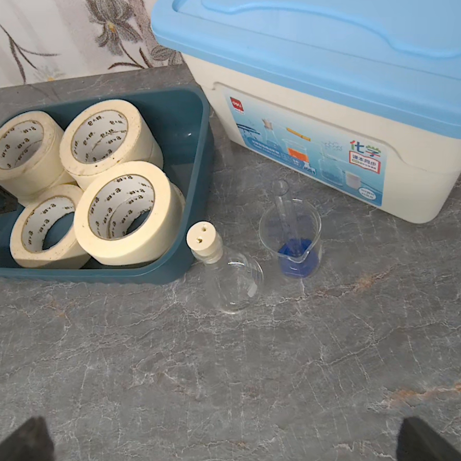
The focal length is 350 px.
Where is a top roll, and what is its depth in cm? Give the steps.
Location: (106, 136)
Opposite edges: (59, 154), (149, 129)
Span in the image = sqrt((149 - 59)^2 + (154 - 129)^2) = 93 px
Actual span ≈ 12.4 cm
Depth = focal length * actual span / span in the image = 350 * 12.4 / 93 = 46.7 cm
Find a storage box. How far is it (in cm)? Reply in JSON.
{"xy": [385, 49], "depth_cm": 24.6}
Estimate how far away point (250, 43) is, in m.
0.287
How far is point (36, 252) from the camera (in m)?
0.449
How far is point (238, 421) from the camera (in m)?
0.335
